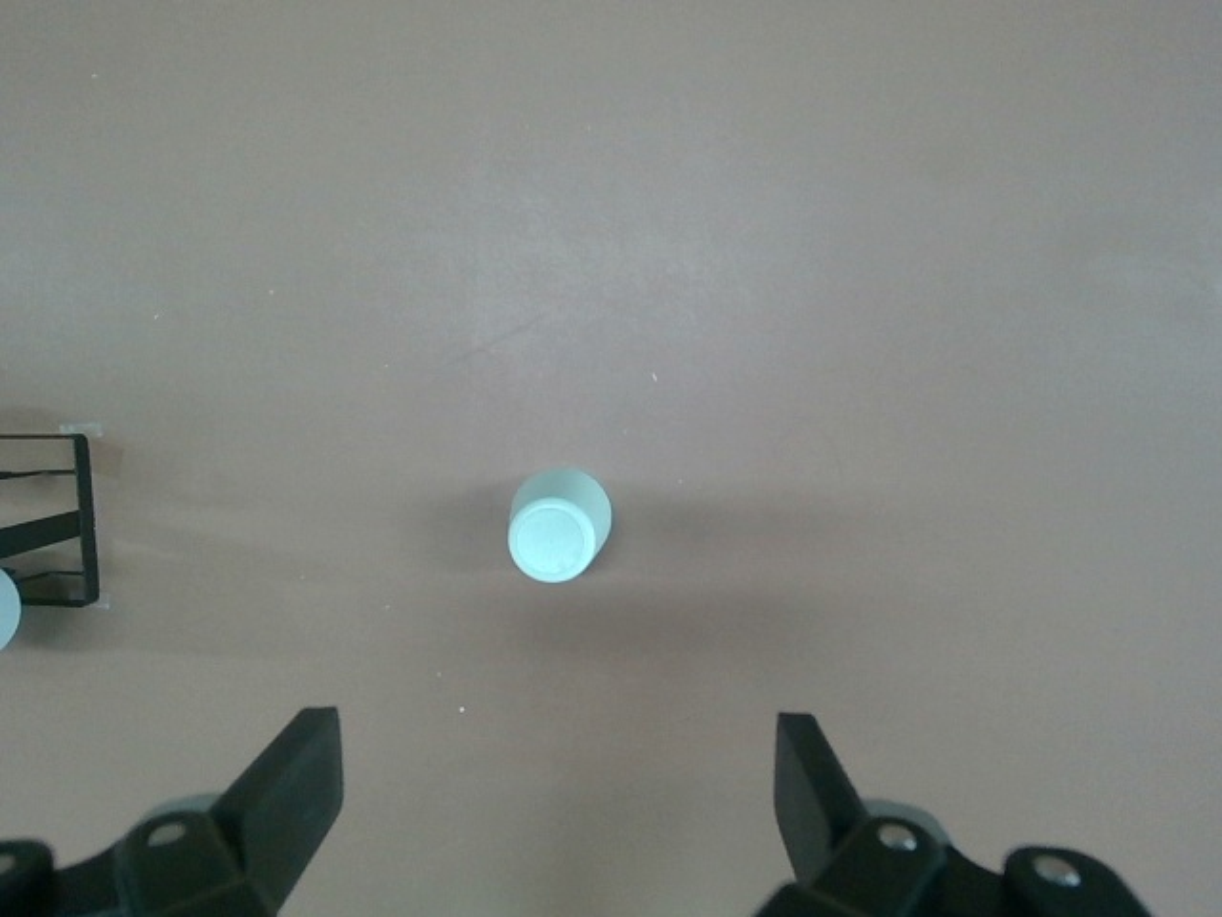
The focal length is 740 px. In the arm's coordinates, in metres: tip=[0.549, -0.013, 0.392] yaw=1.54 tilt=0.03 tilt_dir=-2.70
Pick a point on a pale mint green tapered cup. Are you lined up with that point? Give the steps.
Pale mint green tapered cup: pixel (562, 507)
Where the gripper would land: (602, 495)
Gap right in the image: about -0.024 m
Gap up in the image: about 0.002 m
Image right, in the arm's axes = (cos(yaw), sin(yaw)) = (cos(1.54), sin(1.54)) = (0.031, 1.000)
Image up, in the arm's axes = (-sin(yaw), cos(yaw)) = (-1.000, 0.031)
Move = gap right * image right + gap up * image up = -0.024 * (0.031, 1.000) + 0.002 * (-1.000, 0.031) = (-0.003, -0.024) m
New position = tip + move = (0.549, -0.013) + (-0.003, -0.024) = (0.546, -0.037) m
Distance to move = sqrt((-0.003)^2 + (-0.024)^2) = 0.024 m
Lined up (within 0.02 m)? 0.024 >= 0.02, so no
